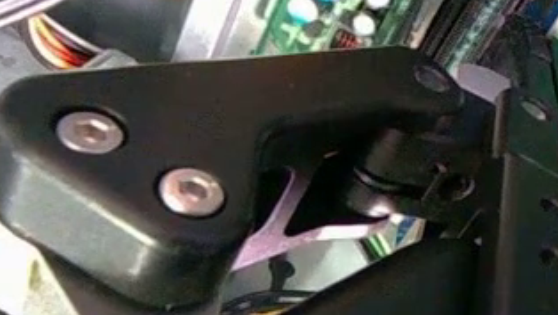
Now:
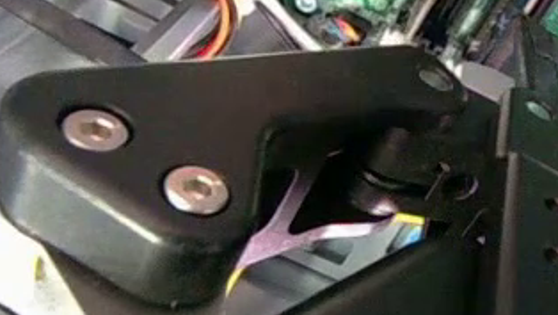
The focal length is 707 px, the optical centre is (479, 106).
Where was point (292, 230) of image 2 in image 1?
on the gripper
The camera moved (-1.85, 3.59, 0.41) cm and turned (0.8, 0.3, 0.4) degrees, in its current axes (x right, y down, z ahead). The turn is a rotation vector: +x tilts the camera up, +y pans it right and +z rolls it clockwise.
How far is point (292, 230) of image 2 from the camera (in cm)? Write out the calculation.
Same point in image 1: it moves with the camera, so can't triangulate
Estimated depth: about 10.2 cm
